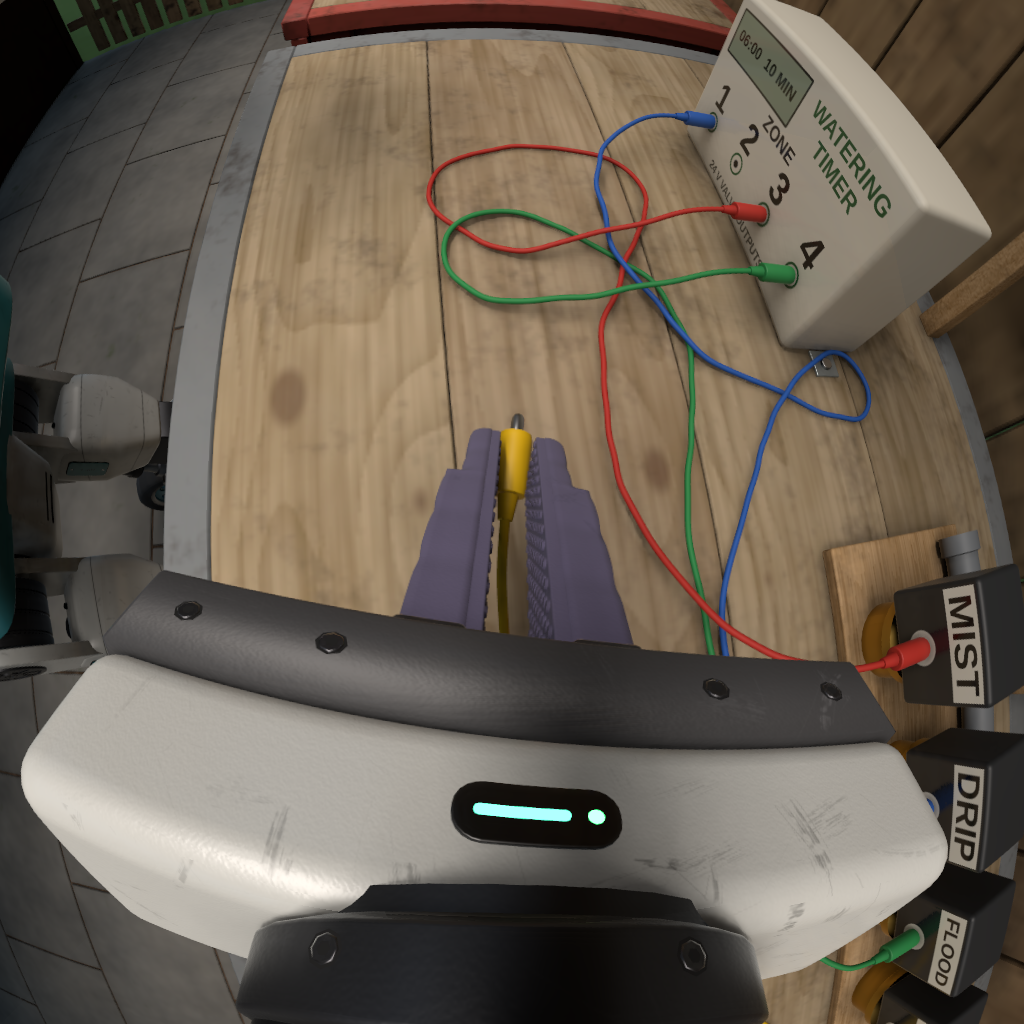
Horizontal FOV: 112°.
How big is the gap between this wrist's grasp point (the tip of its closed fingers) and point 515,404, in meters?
0.114

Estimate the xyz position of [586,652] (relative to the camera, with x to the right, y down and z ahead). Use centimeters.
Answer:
(1.2, 2.2, 7.9)

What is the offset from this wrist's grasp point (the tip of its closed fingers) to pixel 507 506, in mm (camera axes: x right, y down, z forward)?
(-2, 18, -5)

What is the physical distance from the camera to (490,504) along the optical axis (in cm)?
14.3

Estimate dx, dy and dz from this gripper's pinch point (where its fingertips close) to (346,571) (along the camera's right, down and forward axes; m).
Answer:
(-0.092, 0.053, 0.073)

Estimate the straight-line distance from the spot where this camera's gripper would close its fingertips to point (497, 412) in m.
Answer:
0.110

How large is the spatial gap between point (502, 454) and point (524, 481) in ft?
0.045

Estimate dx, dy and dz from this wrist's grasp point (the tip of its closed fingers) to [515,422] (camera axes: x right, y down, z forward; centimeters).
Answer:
(0.1, -1.7, 0.5)

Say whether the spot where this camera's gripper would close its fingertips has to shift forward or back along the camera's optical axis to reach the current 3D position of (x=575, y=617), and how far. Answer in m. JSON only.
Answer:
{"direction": "back", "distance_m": 0.104}

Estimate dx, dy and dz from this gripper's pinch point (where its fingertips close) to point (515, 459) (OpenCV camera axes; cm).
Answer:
(0.1, 0.0, -0.4)

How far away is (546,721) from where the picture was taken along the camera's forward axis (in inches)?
2.56

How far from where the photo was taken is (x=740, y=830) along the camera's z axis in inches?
2.00

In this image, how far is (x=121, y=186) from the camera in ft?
4.210

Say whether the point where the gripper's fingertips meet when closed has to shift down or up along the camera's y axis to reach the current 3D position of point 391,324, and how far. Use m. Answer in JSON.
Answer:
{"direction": "up", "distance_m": 0.101}

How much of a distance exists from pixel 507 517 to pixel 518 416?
43 mm

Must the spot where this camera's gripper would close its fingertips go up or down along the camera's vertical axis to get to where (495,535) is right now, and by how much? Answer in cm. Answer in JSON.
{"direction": "down", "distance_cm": 3.3}

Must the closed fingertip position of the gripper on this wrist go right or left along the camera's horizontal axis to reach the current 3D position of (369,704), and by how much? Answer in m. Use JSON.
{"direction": "left", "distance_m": 0.019}

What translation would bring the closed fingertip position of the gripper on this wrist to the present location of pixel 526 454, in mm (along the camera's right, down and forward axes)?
(5, -3, -1)

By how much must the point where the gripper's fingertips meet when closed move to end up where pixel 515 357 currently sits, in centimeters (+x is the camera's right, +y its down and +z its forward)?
(0.2, -7.7, 11.2)
